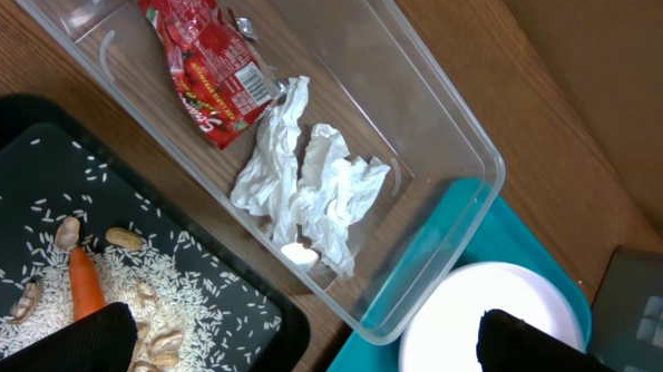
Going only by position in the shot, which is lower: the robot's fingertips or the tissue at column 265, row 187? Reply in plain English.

In the shot, the robot's fingertips appear lower than the tissue at column 265, row 187.

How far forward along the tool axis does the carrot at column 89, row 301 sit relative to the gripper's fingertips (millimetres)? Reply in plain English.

The carrot at column 89, row 301 lies ahead of the gripper tips, along the gripper axis, by 115 mm.

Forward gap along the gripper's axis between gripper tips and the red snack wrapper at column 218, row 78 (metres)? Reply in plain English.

In the gripper's forward direction, the gap from the tips to the red snack wrapper at column 218, row 78 measures 0.221 m.

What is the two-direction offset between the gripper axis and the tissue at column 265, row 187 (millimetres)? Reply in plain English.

The in-plane displacement from the gripper axis to the tissue at column 265, row 187 amounts to 34 mm to the left and 53 mm down.

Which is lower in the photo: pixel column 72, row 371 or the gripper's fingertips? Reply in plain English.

In the photo, pixel column 72, row 371 appears lower than the gripper's fingertips.

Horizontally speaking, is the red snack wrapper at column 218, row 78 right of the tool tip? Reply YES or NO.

NO

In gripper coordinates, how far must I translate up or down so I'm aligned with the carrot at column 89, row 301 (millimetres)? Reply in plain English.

The TCP, moving up or down in the end effector's frame to center on the carrot at column 89, row 301, needs to go 99 mm down.

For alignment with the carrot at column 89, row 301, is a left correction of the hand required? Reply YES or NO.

YES

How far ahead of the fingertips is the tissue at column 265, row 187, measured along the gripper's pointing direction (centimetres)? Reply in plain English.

For the fingertips to be even with the tissue at column 265, row 187, the arm must advance 19.8 cm.

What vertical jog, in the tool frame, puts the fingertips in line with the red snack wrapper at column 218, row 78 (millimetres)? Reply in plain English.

The gripper's vertical error to the red snack wrapper at column 218, row 78, expressed in its own frame, is 30 mm up.

